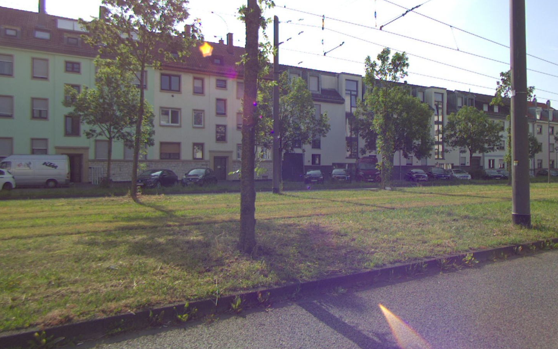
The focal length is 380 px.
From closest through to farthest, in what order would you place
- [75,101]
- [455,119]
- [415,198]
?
[415,198]
[75,101]
[455,119]

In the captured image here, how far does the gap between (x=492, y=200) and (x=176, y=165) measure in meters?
29.4

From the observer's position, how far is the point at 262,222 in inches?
316

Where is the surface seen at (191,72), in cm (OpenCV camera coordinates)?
(-852, -955, 3703)

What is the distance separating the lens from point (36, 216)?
9.41m

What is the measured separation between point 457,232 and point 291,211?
4237mm

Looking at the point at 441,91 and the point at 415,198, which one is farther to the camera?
the point at 441,91

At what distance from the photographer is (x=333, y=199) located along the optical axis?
13.1m

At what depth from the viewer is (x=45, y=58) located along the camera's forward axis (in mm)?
31283

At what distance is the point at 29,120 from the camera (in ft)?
101

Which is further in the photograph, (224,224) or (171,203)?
(171,203)

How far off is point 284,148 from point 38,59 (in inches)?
841

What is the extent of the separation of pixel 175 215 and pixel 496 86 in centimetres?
2685

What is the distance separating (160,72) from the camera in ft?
118

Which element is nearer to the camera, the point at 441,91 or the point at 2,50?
the point at 2,50

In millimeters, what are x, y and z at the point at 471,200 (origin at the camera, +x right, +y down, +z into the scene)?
(6572, 853, 12793)

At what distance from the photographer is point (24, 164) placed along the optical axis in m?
28.3

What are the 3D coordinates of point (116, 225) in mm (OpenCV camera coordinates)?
(-3273, 976, 7843)

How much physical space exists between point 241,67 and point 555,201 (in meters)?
12.7

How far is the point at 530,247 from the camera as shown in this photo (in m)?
6.52

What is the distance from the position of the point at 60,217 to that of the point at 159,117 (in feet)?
91.4

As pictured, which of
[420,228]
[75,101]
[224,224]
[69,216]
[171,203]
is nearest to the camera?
[420,228]

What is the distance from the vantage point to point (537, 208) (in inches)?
399
